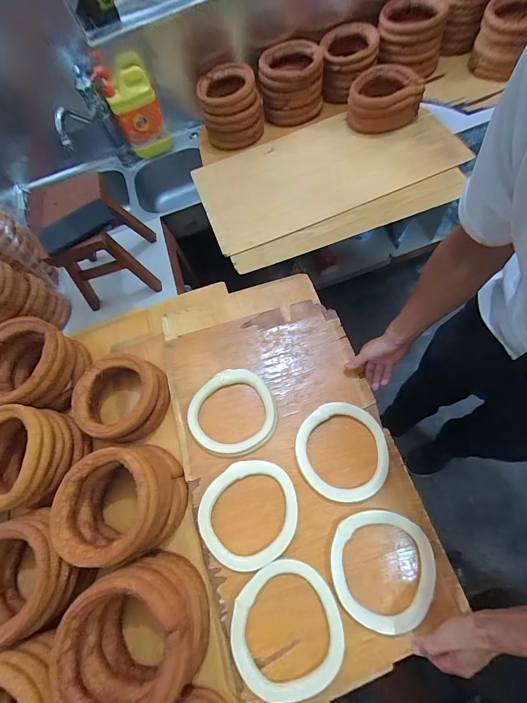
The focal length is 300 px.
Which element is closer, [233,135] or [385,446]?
[385,446]

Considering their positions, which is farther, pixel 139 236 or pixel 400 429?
pixel 400 429

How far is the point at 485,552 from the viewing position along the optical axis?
1.18 m

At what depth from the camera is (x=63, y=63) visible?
3.303ft

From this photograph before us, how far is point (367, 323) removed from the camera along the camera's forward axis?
169.9 cm

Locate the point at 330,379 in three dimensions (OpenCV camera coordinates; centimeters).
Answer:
(16.6, 7.0, 74.6)

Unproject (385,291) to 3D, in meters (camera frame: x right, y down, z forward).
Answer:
(0.671, -0.327, 1.668)

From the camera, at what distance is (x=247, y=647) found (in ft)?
1.74

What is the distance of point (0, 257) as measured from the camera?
754mm

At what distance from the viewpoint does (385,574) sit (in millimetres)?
579

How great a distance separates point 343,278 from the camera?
1.57m

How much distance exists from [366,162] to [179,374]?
0.92 metres

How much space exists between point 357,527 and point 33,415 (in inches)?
28.12

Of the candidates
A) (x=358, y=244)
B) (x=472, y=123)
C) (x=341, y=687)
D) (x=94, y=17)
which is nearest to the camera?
(x=341, y=687)

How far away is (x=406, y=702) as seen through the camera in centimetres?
76.2

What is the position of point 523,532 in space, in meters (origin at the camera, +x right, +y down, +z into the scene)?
(1.031, 0.717, 1.200)

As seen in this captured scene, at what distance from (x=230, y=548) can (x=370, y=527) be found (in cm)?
28.2

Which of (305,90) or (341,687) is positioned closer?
(341,687)

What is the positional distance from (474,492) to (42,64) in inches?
88.87

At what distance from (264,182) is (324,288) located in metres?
0.72

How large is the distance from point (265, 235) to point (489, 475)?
1.33 metres

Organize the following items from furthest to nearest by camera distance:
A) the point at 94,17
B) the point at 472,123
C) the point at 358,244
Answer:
the point at 358,244 → the point at 472,123 → the point at 94,17

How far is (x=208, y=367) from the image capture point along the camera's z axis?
766 millimetres
